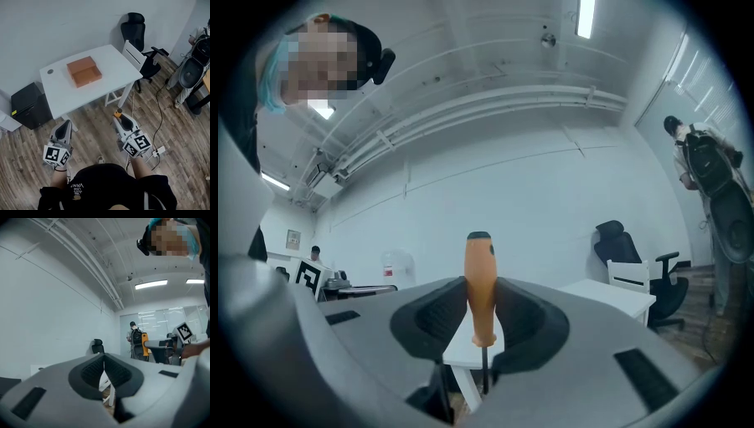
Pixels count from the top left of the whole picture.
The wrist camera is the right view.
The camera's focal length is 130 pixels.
Does the point at (417, 211) lie farther from the camera than the screwdriver located at (479, 284)? (Y/N)
Answer: Y.
Which is the closer of the two, the point at (507, 247) or the point at (568, 154)?
Answer: point at (507, 247)
what depth is the point at (579, 288) at
Report lengths in meters. Digits only.
Answer: 0.69
depth check: the point at (543, 119) beyond the point at (422, 235)? (Y/N)
Answer: Y.
Based on this photo, what's the distance between the screwdriver located at (479, 284) and the point at (417, 211) (meters)? Digits only.
Answer: 1.67
The point at (510, 142) is how far from the camera (meters)? Digits only.
Answer: 1.62
Taking depth into account, what's the distance between the point at (579, 288) and the point at (568, 154) (meters)? Digits only.
Answer: 1.56
